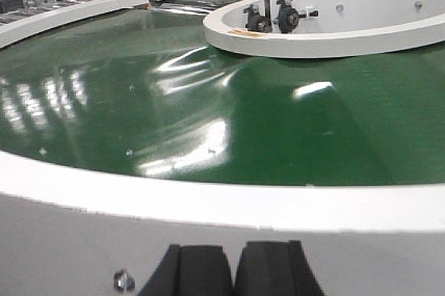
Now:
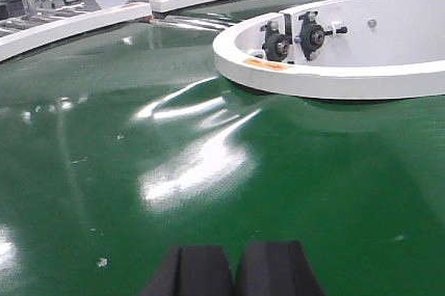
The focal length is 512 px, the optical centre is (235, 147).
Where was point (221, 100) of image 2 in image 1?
[209, 62]
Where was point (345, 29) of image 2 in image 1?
[317, 13]
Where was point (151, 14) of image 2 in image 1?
[148, 2]
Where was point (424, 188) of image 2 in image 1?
[352, 108]
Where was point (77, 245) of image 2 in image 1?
[108, 146]
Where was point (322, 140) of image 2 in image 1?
[286, 84]
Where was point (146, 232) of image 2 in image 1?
[156, 138]
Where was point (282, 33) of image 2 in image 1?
[262, 15]
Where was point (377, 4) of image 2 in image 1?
out of view
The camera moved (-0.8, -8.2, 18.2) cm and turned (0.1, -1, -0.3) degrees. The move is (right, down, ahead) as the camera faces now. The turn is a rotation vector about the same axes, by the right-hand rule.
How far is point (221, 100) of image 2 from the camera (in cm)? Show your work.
Same point in image 1: (209, 62)
Lens distortion: small
Without the rotation = (209, 62) rotated by (-0.1, 1, 0.3) degrees = (218, 63)
Parallax in y = 63 - 100 = -37 px
Pixels from centre = 63 - 147 = -84 px
Depth = (focal length * move down - pixels from centre * move ahead) / parallax = (512 * (-8.2) - (-84) * 18.2) / (-37) = (-4198.4 - (-1528.8)) / (-37) = -2669.6 / (-37) = 72.2 cm
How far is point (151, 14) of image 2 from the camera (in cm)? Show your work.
Same point in image 1: (148, 2)
Lens distortion: small
Without the rotation = (148, 2) rotated by (-0.1, 1, 0.3) degrees = (158, 3)
Parallax in y = 3 - 14 = -11 px
Pixels from centre = 3 - 147 = -144 px
Depth = (focal length * move down - pixels from centre * move ahead) / parallax = (512 * (-8.2) - (-144) * 18.2) / (-11) = (-4198.4 - (-2620.8)) / (-11) = -1577.6 / (-11) = 143.4 cm
